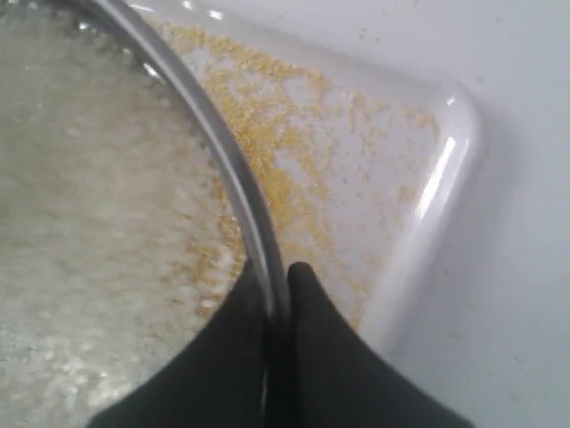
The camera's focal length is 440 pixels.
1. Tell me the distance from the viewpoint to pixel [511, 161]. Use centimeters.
21.7 centimetres
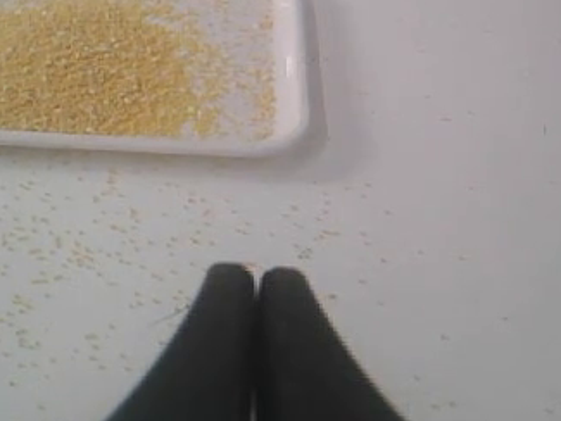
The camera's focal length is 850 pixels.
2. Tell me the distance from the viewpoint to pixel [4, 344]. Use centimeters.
31.3 centimetres
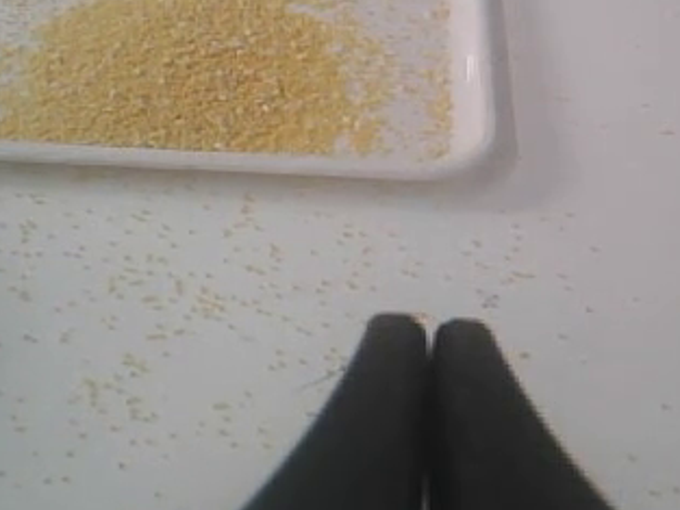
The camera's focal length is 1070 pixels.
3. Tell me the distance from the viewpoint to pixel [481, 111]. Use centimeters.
42.3 centimetres
